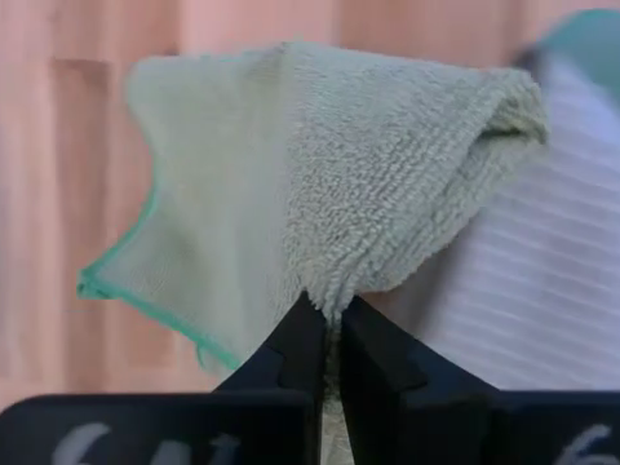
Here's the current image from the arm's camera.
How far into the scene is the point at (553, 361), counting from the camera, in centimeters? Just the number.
21.9
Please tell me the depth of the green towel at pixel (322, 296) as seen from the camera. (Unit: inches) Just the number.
3.8
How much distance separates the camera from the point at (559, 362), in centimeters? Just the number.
21.9
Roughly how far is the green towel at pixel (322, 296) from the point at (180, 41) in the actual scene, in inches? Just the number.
8.1
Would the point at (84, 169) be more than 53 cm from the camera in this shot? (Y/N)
N
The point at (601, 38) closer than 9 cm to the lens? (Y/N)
N
